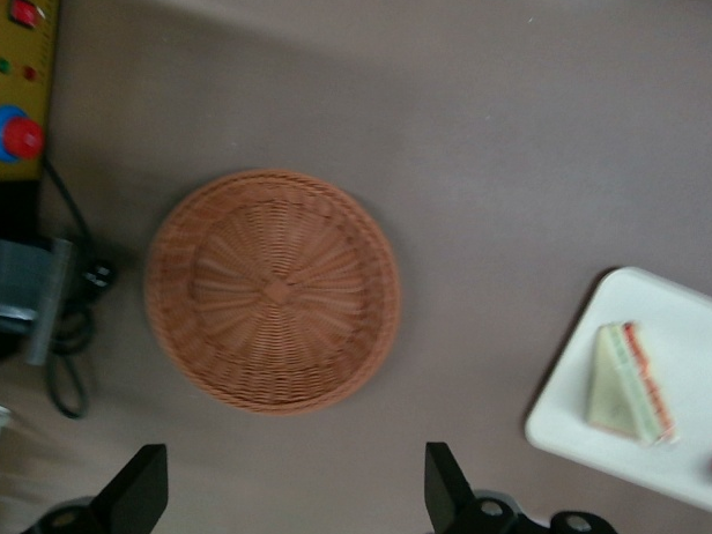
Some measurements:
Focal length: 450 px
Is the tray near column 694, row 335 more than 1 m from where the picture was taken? no
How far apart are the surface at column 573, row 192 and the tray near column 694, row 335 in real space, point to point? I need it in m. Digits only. 0.252
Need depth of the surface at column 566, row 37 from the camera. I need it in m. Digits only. 0.504
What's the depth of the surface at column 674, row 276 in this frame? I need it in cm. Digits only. 55.7
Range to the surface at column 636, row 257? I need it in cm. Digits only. 55.3
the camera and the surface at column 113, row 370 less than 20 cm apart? no
